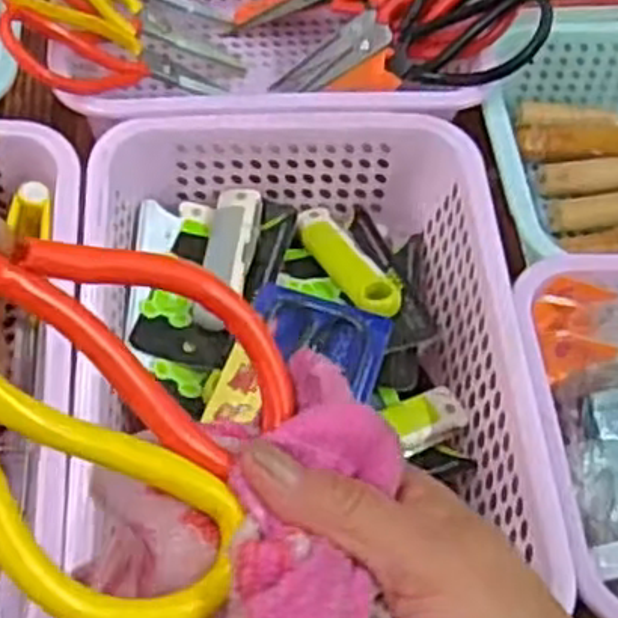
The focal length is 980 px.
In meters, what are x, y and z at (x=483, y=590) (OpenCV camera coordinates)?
(0.048, 0.077, 0.279)

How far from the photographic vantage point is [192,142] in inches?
25.04

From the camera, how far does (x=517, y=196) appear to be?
0.63 meters

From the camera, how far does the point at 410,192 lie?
668 millimetres

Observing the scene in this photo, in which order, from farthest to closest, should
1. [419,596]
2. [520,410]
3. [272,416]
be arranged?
[520,410]
[272,416]
[419,596]

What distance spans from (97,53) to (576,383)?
1.232 feet

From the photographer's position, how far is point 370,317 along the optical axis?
58.7cm

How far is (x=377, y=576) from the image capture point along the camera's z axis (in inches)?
10.95

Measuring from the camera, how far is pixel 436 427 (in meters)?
0.58

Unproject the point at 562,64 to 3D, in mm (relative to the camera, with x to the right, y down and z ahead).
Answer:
(189, -183, 732)

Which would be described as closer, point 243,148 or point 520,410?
point 520,410

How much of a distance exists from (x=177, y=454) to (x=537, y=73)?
21.41 inches

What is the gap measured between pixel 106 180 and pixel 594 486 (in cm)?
34.4

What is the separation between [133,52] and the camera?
2.175 feet

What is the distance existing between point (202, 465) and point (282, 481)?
2.3cm

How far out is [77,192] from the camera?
1.936 ft

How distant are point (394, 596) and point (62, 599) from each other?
9.0 centimetres

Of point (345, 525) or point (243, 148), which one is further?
point (243, 148)

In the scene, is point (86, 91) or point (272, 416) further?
point (86, 91)

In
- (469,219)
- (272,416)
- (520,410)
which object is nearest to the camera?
(272,416)

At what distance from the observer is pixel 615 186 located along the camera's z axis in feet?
2.34

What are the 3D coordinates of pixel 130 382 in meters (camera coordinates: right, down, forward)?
(-0.051, 0.020, 0.278)

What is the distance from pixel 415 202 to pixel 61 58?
0.26 metres
